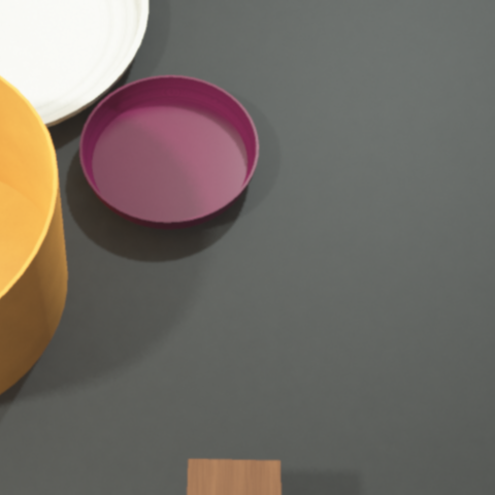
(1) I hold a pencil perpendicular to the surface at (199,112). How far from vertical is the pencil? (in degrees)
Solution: 0 degrees
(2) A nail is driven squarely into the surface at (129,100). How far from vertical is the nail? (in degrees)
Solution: 68 degrees
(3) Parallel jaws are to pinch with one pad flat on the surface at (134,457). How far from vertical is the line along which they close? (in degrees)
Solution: 0 degrees
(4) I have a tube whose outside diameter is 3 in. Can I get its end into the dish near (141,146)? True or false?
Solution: true
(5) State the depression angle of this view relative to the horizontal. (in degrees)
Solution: 60 degrees
